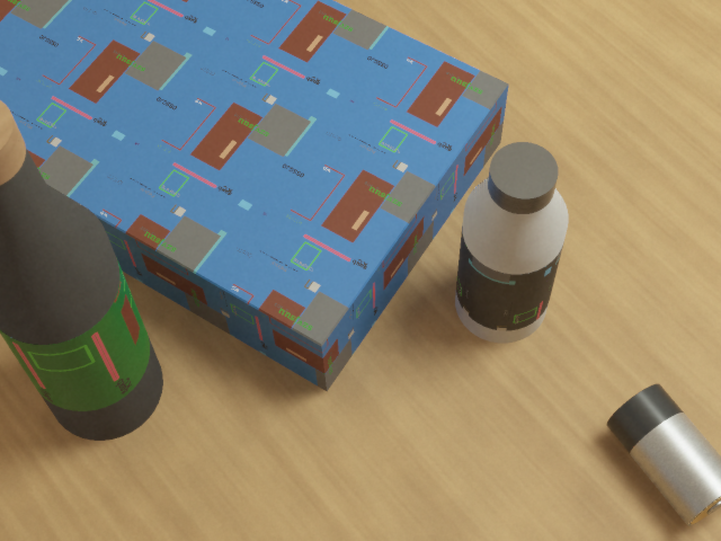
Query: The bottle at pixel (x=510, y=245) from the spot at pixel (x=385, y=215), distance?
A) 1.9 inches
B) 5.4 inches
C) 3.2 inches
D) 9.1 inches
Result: C) 3.2 inches
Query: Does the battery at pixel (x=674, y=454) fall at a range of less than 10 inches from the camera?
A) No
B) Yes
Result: A) No
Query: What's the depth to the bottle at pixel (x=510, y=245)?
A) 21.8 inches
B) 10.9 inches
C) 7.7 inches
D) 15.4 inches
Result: A) 21.8 inches
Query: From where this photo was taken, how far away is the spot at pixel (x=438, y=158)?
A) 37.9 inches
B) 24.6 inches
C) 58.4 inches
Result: B) 24.6 inches
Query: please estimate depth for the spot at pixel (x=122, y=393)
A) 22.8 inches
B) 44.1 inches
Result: A) 22.8 inches
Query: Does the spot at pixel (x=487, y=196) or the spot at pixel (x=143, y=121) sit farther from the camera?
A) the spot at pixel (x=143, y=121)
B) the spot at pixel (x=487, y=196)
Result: A) the spot at pixel (x=143, y=121)
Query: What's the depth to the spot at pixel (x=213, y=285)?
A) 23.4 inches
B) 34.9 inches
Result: A) 23.4 inches
